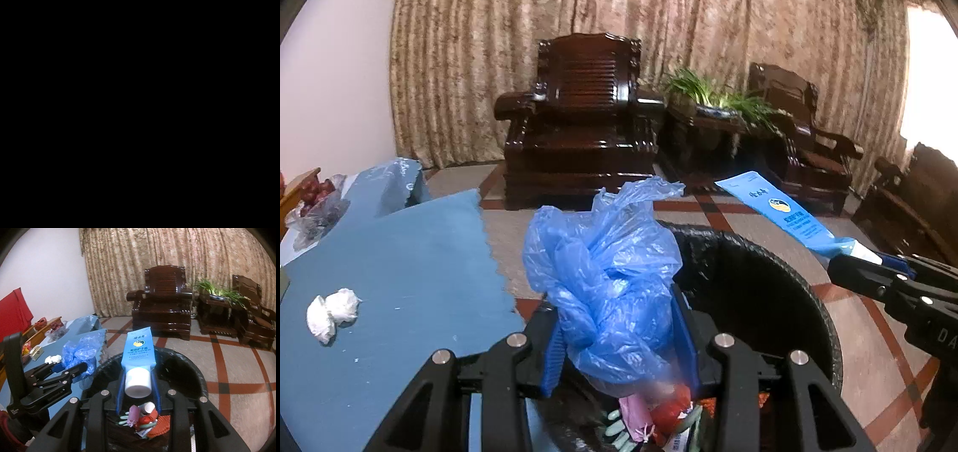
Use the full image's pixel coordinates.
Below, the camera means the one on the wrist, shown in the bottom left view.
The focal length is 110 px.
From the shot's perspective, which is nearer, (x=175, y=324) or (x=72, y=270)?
(x=175, y=324)

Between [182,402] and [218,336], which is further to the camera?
[218,336]

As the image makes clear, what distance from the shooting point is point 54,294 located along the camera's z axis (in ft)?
4.569

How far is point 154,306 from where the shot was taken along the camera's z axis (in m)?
1.411

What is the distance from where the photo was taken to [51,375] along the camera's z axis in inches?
13.89

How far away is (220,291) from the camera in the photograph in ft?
3.153

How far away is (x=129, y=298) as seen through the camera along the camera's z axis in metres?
1.282

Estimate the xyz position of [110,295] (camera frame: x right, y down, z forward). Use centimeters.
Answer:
(-64.6, -116.7, 220.5)

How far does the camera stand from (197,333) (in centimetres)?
134.0

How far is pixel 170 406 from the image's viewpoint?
0.064 m

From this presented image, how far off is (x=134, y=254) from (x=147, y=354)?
220.6 centimetres

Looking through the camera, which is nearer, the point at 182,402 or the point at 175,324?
the point at 182,402

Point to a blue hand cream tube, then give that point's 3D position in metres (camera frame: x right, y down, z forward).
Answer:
[138,350], at (0.000, 0.007, 0.150)

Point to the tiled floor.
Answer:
[241,366]

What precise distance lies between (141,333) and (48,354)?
0.722m

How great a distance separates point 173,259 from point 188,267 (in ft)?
0.987

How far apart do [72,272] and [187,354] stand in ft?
9.065

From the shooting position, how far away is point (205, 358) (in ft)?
3.075

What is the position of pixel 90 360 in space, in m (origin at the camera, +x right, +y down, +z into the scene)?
(-0.089, 0.028, 0.184)
